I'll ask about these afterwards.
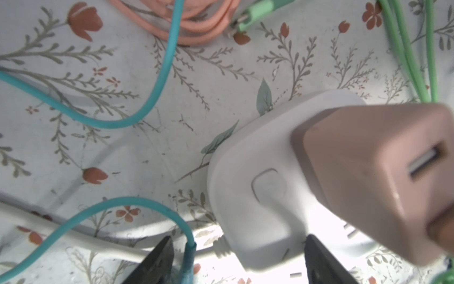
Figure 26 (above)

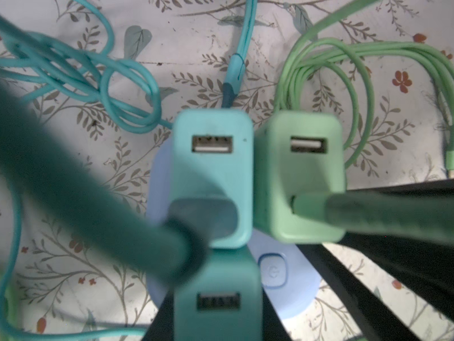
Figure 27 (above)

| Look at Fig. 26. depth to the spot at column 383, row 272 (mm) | 146 |
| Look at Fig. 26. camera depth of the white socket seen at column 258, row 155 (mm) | 85 |
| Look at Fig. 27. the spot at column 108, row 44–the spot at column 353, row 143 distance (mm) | 193 |
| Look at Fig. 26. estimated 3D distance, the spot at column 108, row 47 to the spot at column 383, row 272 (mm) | 252 |
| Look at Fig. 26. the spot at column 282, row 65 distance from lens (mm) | 111 |
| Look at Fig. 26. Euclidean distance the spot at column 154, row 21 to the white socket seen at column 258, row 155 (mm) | 86 |
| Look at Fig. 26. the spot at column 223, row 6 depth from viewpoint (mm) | 92 |
